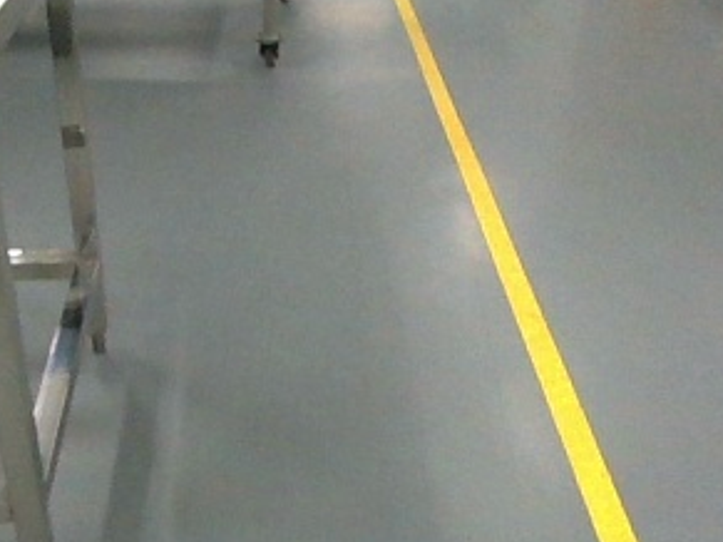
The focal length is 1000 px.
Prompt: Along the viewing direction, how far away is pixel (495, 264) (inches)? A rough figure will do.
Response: The depth is 85 in.

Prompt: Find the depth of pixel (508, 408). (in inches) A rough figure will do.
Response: 68 in, roughly.

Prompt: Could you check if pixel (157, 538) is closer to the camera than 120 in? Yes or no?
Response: Yes.

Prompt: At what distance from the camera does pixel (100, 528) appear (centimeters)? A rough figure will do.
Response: Somewhere near 142 cm.

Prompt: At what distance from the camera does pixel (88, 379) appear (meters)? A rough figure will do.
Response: The depth is 1.72 m.

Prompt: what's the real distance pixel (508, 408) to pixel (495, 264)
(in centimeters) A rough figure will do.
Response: My estimate is 49 cm.

